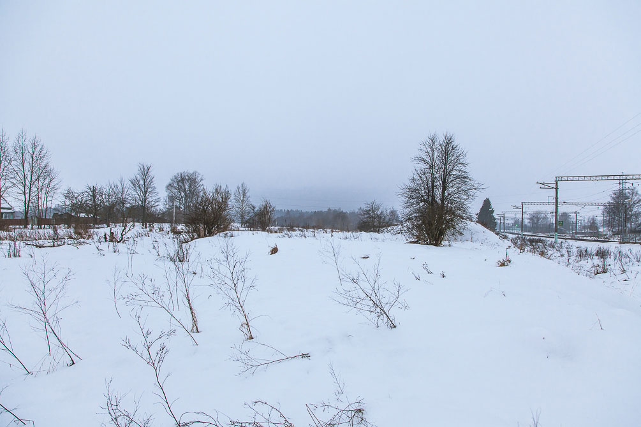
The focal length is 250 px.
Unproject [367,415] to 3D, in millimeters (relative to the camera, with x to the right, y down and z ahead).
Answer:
(393, 1684, 2051)

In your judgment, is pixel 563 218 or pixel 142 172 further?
pixel 563 218

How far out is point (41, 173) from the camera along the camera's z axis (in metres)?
27.1

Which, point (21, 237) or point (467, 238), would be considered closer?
point (21, 237)

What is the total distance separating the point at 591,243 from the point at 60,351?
33.9 metres

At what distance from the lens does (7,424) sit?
2.32m

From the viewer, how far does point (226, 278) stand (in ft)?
20.2

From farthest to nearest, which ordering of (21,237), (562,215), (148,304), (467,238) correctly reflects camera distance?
(562,215) → (467,238) → (21,237) → (148,304)

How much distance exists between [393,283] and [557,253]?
1613 centimetres

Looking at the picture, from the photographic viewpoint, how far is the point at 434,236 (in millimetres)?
13125

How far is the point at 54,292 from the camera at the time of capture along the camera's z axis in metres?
5.18

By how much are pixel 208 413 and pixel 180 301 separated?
350cm

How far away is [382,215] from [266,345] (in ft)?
112

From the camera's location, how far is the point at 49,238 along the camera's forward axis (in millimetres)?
11609

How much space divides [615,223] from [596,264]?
35.2 meters

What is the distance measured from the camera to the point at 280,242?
1077 centimetres

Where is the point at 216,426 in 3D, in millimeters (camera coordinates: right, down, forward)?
(-875, 1795, 2074)

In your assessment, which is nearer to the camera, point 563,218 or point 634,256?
point 634,256

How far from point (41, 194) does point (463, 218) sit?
41853 millimetres

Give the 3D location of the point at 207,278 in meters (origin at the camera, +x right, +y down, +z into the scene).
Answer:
(-3.02, 1.73, 6.60)

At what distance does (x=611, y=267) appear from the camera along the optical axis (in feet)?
31.7

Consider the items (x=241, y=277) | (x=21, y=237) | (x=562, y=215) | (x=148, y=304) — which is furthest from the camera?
(x=562, y=215)

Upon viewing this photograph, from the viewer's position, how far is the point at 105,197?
30719 millimetres
